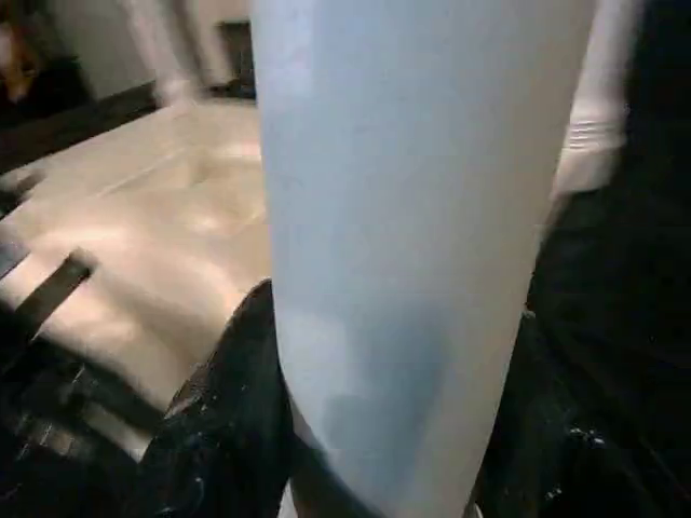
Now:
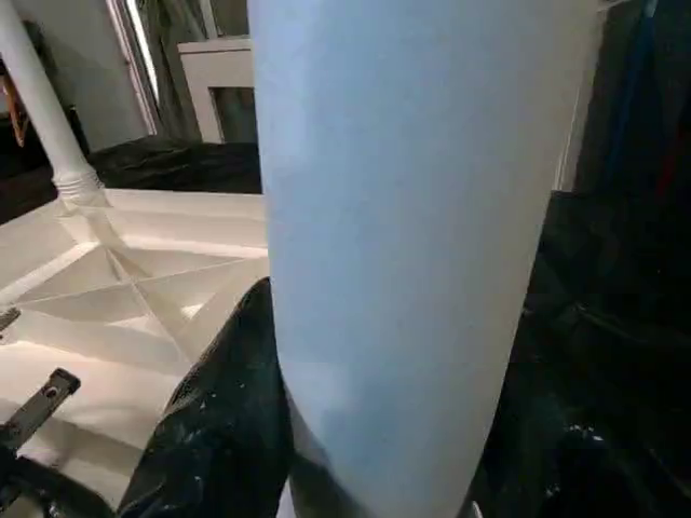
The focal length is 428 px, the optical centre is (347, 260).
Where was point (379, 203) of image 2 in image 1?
out of view
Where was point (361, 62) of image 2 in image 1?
out of view
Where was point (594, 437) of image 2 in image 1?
on the gripper
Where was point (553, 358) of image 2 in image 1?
on the gripper
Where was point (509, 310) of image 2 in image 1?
on the gripper
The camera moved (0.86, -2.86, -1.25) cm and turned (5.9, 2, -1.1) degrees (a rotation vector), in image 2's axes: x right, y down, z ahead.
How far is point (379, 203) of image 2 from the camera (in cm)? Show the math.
In image 1: out of view, so can't triangulate
Estimated depth ~ 4.9 cm
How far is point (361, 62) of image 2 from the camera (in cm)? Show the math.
In image 1: out of view, so can't triangulate
Estimated depth ~ 4.3 cm
